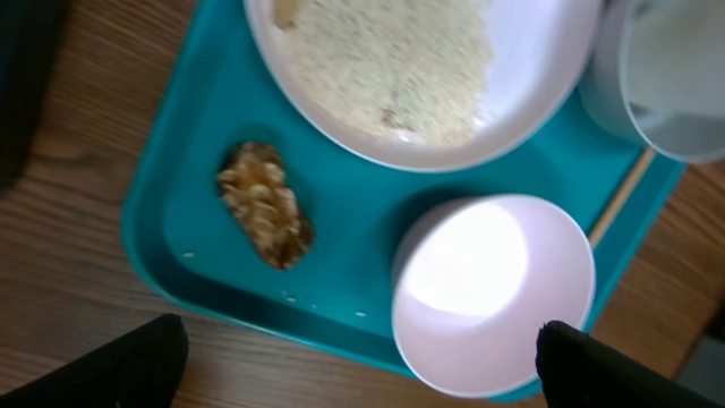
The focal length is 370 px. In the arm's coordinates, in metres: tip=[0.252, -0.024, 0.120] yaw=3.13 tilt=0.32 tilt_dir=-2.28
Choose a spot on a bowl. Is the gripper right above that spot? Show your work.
Bowl: pixel (504, 243)
Spot straight below the gripper: (317, 218)
Offset right in the picture ≈ 0.118 m
Offset up in the picture ≈ -0.020 m
Picture right, in the arm's axes = (cos(yaw), sin(yaw)) = (cos(3.13), sin(3.13)) = (-1.000, 0.012)
Picture up, in the arm's axes = (-sin(yaw), cos(yaw)) = (-0.012, -1.000)
Move = offset right × picture right + offset up × picture up = 0.118 × (-1.000, 0.012) + (-0.020) × (-0.012, -1.000) = (-0.118, 0.021) m
New position = tip + move = (0.252, -0.024) + (-0.118, 0.021) = (0.134, -0.003) m
Distance to move = √((-0.118)² + 0.021²) = 0.120 m
Lined up (within 0.02 m)? 0.120 ≥ 0.02, so no
